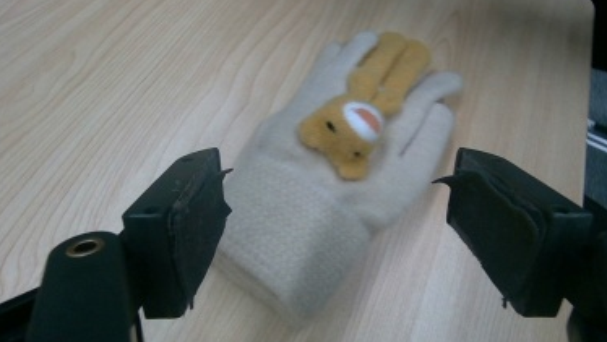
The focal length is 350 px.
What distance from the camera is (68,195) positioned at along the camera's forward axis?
0.654 feet

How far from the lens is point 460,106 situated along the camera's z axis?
25.2 centimetres

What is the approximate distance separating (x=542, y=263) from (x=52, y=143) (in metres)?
0.248

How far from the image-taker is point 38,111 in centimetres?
22.4

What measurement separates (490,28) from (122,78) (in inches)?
11.57

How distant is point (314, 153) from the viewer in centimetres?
17.4

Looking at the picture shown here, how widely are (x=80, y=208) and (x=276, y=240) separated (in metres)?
0.119

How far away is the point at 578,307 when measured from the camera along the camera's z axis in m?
0.067

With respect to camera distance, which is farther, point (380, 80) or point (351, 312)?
point (380, 80)

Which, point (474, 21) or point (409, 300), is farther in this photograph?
point (474, 21)

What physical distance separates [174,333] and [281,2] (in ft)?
0.832

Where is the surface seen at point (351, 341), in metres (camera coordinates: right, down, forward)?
(0.024, 0.085, 0.174)

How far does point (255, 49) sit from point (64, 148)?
14.1cm

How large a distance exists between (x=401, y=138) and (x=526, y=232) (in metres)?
0.131

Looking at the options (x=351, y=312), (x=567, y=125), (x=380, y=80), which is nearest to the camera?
(x=351, y=312)

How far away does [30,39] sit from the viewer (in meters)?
0.251

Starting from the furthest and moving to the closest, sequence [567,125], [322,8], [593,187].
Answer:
[593,187] > [322,8] > [567,125]

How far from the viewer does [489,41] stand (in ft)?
0.950

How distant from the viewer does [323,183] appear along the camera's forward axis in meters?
0.170

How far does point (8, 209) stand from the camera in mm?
193

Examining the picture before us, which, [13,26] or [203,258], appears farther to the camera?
[13,26]

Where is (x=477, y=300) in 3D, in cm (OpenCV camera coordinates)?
(9.6, 7.1, 18.8)

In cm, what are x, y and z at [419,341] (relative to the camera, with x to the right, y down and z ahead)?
(5.9, 8.7, 17.6)
